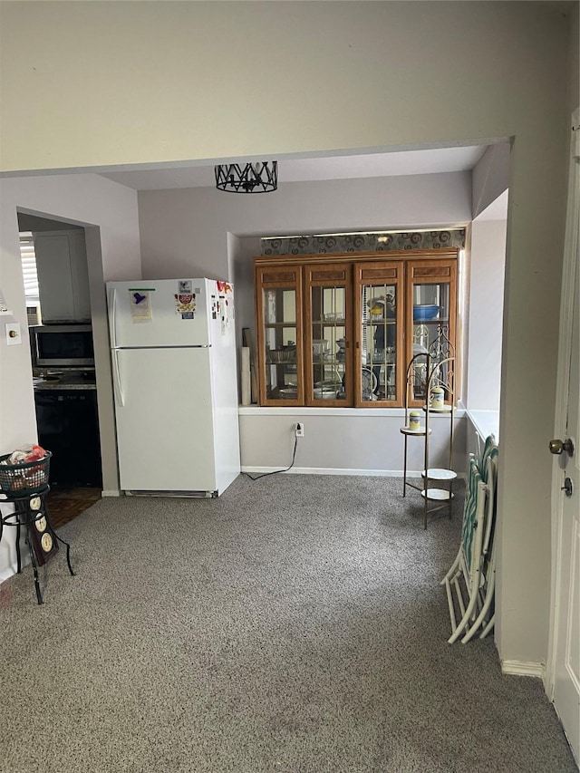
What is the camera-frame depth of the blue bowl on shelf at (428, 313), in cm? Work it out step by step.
Opposite edges: (413, 313), (440, 312)
Real size across the line of sight: about 22.5 cm
Size in pixels = sqrt((440 - 413)^2 + (313 - 312)^2) = 27 px
Focal length: about 520 px
Depth = focal length * real size / size in pixels = 520 * 22.5 / 27 = 433.3 cm
